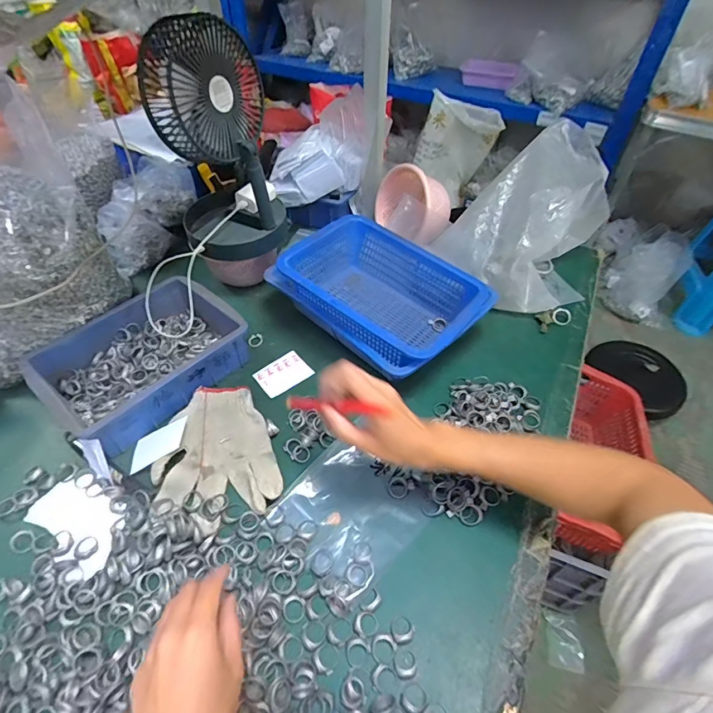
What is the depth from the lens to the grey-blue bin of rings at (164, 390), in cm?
58.9
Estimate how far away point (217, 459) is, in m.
0.507
